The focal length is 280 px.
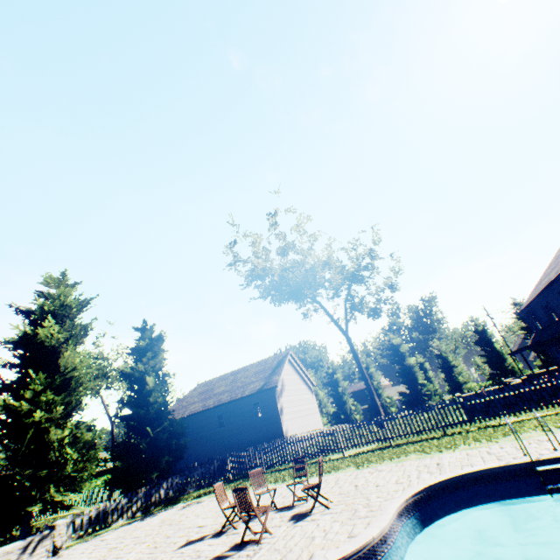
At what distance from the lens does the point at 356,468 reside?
448 inches

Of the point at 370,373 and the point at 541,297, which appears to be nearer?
the point at 541,297

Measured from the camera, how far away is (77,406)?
1495 centimetres

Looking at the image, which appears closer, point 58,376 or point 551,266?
point 58,376

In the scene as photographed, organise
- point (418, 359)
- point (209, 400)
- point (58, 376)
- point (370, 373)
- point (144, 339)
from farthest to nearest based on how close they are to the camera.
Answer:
point (418, 359)
point (370, 373)
point (209, 400)
point (144, 339)
point (58, 376)

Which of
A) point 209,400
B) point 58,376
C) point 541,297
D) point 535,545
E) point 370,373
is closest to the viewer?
point 535,545

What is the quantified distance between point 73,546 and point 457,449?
15374 millimetres

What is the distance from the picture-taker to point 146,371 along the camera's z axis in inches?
824

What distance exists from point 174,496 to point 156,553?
1016 centimetres

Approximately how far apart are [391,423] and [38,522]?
29.4 meters

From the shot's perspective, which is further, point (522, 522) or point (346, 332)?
point (346, 332)

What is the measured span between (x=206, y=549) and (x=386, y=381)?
272ft

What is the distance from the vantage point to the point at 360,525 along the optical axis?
578 cm

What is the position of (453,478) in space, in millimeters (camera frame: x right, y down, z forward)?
(4422, 5046, 7129)

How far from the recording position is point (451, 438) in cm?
1194

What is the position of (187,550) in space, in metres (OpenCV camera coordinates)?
(-2.32, 6.80, 7.04)

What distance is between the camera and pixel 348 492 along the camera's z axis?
8281mm

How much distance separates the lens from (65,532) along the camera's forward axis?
34.9 ft

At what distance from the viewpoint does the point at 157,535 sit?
9141mm

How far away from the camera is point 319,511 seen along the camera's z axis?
7.30m

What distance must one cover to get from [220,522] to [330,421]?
60113mm

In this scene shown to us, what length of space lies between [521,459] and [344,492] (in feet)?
15.4

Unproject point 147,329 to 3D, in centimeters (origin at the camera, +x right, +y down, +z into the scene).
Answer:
(-1078, 402, 2277)
